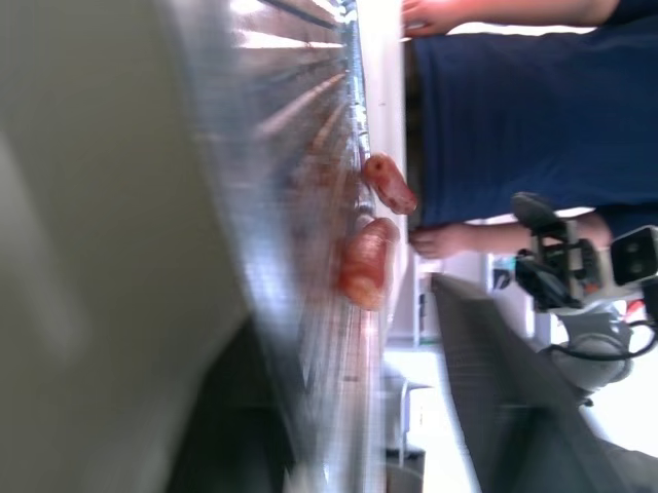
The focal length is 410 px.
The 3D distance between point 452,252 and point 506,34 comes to 18.1 in.
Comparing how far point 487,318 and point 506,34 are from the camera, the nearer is point 487,318.
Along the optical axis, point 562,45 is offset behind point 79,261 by 29.2 in.
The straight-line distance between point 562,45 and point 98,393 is 39.1 in.
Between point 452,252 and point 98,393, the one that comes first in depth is point 98,393.
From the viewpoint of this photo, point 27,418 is 2.1 in away.
